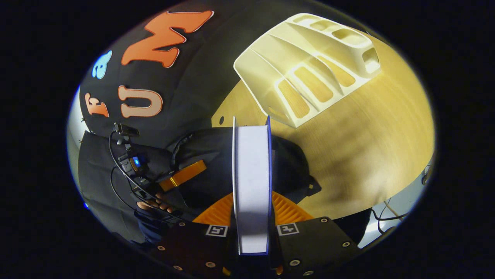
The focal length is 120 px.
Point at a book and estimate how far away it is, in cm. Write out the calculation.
Position in the image: (252, 182)
Endpoints: (232, 185), (272, 185)
Size in pixels = 272 - 232 = 40 px
Physical size ≈ 3.6 cm
Distance = focal length × physical size / size in pixels = 120 × 3.6 / 40 = 10.8 cm
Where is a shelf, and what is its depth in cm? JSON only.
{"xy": [309, 66], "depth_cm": 29.4}
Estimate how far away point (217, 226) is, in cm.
6.5
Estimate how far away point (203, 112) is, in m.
0.761
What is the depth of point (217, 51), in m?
0.382
